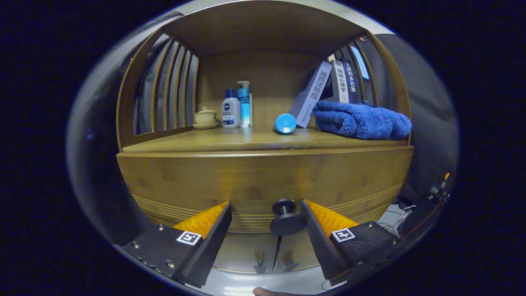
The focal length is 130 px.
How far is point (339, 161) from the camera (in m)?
0.134
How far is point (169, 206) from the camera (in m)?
0.137
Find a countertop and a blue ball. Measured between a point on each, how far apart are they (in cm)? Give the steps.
Countertop: at (230, 142), depth ≈ 14.1 cm
Blue ball: at (285, 123), depth ≈ 19.9 cm
Gap across the image ≈ 7.8 cm
Depth gap = 19.9 − 14.1 = 5.8 cm
Distance = √(gap across the image² + depth gap²) = √(7.8² + 5.8²) = 9.7 cm
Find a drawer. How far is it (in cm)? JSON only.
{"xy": [263, 181], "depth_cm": 13.4}
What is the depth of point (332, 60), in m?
0.269
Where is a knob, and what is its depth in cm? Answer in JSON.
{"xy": [284, 218], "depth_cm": 11.1}
